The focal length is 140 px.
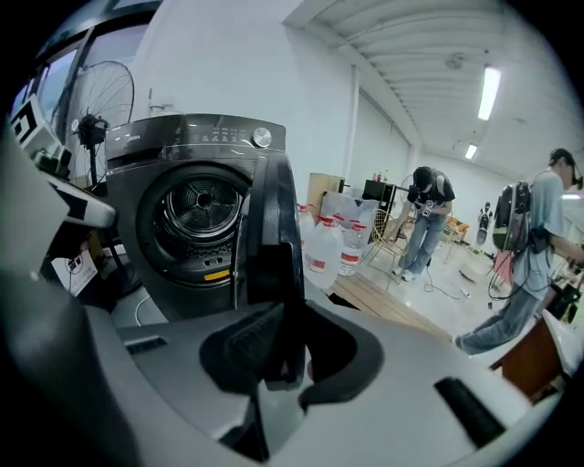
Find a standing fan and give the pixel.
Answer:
(96, 100)

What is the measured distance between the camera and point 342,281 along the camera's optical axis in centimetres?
114.8

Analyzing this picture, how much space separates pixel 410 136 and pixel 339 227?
4.669 m

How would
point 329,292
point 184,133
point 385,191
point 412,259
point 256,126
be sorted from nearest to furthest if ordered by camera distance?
point 184,133, point 256,126, point 329,292, point 412,259, point 385,191

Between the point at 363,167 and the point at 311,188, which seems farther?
the point at 363,167

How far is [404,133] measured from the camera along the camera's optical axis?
9.075ft

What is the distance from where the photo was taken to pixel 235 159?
1.238ft

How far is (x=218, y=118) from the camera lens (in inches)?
11.80

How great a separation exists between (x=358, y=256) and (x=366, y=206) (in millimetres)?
556

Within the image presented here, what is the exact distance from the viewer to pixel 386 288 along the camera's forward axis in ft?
4.164

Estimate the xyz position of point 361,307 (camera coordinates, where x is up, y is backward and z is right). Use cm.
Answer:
(-54.2, -86.3, 47.3)

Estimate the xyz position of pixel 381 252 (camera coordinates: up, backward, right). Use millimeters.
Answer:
(-318, -1997, 1381)

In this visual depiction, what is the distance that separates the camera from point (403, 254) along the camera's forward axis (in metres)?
1.477

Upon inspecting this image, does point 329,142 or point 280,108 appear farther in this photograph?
point 329,142

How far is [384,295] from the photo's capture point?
1.056 metres

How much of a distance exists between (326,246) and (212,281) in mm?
675

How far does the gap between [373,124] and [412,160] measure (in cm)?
306.0

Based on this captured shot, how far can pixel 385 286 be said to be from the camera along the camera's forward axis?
1302 mm
